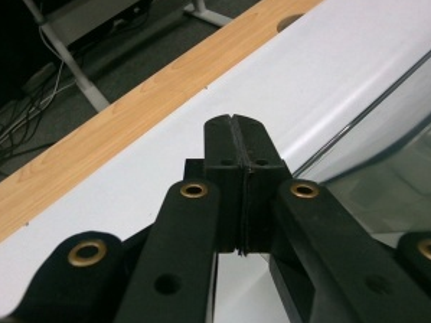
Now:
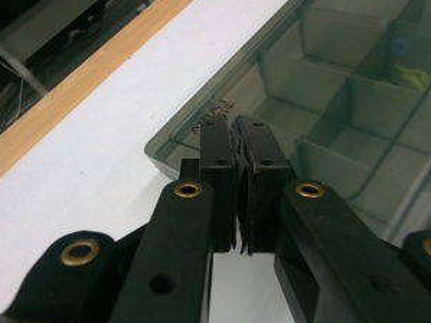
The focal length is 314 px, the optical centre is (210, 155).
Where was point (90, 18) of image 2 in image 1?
[136, 9]
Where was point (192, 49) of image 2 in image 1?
[278, 92]
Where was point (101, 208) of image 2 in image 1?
hidden
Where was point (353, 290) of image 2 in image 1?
on the gripper
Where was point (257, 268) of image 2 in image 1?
out of view
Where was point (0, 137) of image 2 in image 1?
[57, 145]
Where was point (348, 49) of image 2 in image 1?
out of view
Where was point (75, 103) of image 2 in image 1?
[139, 123]
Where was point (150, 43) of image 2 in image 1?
[230, 75]
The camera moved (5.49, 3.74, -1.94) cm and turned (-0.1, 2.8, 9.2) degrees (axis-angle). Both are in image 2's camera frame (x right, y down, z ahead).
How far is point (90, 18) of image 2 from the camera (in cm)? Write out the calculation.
Same point in image 1: (136, 9)
Lens distortion: small
Corrected for the turn = (136, 9) rotated by (0.1, -2.8, -9.2) degrees = (97, 21)
Disparity in x = 97 - 90 = 7 px, too small to triangulate
Depth by eye ~ 195.5 cm
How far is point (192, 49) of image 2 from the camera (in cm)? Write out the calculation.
Same point in image 1: (278, 92)
Lens distortion: small
Corrected for the turn = (278, 92) rotated by (0.1, -2.8, -9.2) degrees = (251, 83)
Disparity in x = 251 - 192 = 59 px
Pixels from centre = 251 - 210 = 41 px
Depth = (focal length * move right - pixels from centre * move ahead) / disparity = (314 * 5.49 - 41 * (-1.94)) / 59 = (1723.86 - (-79.54)) / 59 = 1803.4 / 59 = 30.6 cm
